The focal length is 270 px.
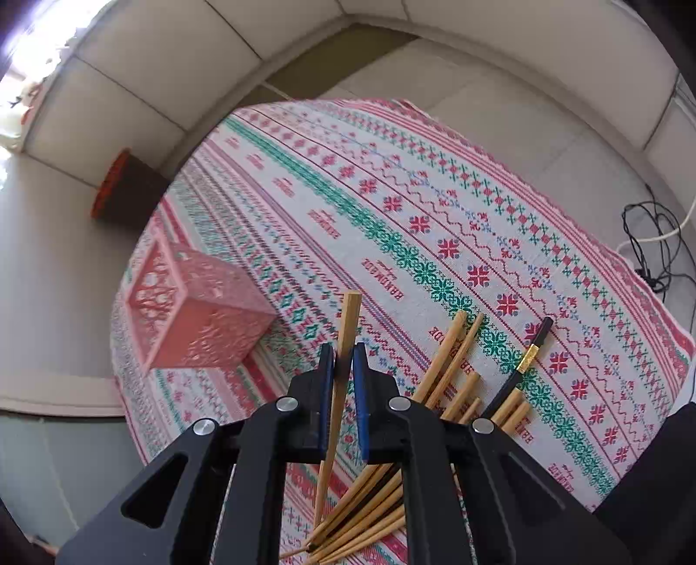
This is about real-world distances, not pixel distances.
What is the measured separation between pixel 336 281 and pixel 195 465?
0.568 feet

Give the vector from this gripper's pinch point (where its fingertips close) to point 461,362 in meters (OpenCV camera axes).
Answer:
(0.077, 0.014, 0.033)

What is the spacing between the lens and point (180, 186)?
0.328 metres

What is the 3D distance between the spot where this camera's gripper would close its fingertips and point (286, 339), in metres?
0.102

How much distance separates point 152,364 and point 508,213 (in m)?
0.268

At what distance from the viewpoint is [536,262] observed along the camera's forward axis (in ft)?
0.499

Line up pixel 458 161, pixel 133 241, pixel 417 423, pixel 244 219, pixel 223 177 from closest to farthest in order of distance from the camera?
1. pixel 417 423
2. pixel 458 161
3. pixel 244 219
4. pixel 223 177
5. pixel 133 241

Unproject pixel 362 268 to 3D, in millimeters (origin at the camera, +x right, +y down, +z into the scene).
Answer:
(14, -14, 204)

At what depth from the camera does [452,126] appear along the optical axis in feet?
1.562

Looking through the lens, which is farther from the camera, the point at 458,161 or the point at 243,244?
the point at 243,244

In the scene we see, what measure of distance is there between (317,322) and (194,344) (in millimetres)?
95

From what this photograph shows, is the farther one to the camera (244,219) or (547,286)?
(244,219)

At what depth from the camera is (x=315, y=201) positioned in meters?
0.235

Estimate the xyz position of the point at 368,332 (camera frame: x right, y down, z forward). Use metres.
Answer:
(0.018, 0.033, 0.192)

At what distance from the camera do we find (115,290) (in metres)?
0.582

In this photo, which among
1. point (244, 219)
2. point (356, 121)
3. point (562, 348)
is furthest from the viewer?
point (244, 219)

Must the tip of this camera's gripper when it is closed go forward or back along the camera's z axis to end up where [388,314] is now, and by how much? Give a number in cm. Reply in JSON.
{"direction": "forward", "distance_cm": 5.9}

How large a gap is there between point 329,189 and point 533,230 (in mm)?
174

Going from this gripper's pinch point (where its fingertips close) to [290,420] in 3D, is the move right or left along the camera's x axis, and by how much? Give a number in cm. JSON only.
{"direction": "left", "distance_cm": 1.7}

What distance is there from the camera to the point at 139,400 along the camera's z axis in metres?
0.301

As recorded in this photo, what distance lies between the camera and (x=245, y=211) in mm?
269

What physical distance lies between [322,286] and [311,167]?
0.404 feet

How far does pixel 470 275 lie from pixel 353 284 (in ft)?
0.284

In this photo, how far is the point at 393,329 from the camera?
7.28 inches

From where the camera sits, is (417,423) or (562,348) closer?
(417,423)

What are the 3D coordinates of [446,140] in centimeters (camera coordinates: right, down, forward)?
(9.1, -12.9, 19.8)

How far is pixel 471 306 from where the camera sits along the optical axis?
0.548 feet
